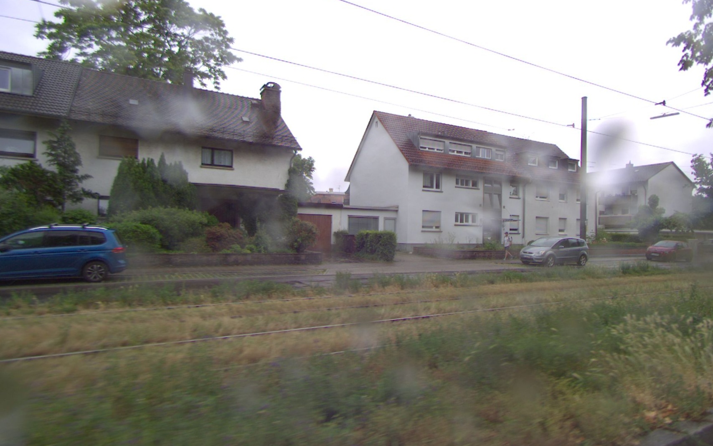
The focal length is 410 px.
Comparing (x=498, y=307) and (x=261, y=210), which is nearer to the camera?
(x=498, y=307)

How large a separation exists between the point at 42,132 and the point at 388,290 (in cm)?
1855

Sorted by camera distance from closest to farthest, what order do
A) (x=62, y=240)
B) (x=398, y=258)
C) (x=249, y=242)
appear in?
(x=62, y=240) → (x=249, y=242) → (x=398, y=258)

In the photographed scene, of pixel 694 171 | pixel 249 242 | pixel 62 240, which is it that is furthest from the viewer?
pixel 694 171

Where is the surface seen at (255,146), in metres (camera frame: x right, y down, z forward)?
(-5.85, -4.21, 24.08)

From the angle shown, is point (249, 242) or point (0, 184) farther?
point (249, 242)

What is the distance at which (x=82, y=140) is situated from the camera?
2022cm

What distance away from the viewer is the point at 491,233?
2730 cm

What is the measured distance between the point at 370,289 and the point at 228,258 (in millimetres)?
9412

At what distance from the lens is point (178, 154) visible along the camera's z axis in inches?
872

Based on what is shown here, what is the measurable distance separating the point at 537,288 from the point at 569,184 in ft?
101

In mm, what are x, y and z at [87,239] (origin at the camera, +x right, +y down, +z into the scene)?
(-8135, 473, 12735)

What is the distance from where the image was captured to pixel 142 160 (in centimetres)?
1942

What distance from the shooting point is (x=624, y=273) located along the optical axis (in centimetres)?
1600

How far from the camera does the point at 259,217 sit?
949 inches

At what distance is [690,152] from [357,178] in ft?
168

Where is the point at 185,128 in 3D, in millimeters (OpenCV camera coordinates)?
(-8895, -4710, 21784)

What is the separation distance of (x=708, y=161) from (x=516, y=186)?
3939 centimetres

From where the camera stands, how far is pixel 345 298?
9549mm

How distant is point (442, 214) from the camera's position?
30.6m

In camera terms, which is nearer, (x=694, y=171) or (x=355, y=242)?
(x=355, y=242)

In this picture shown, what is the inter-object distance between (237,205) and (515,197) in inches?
906

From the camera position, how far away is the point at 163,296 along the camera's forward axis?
9.13m
